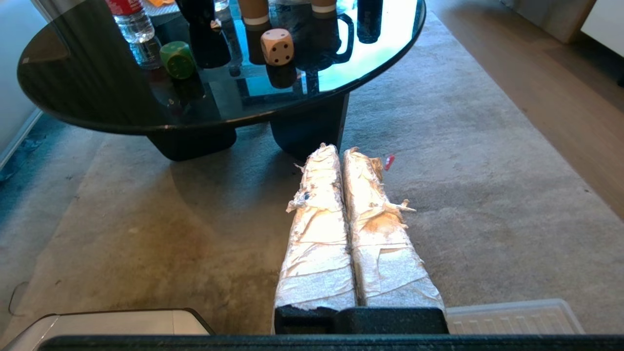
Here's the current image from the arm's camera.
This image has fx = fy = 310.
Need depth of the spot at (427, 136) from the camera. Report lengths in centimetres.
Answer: 105.3 centimetres
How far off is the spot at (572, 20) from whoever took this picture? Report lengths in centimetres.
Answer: 131.8 centimetres
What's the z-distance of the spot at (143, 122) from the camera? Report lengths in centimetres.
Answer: 49.3 centimetres
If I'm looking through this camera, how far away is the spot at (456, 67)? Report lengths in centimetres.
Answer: 131.7 centimetres
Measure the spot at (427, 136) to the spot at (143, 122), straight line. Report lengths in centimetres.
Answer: 86.6 centimetres
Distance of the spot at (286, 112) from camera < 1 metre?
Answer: Yes
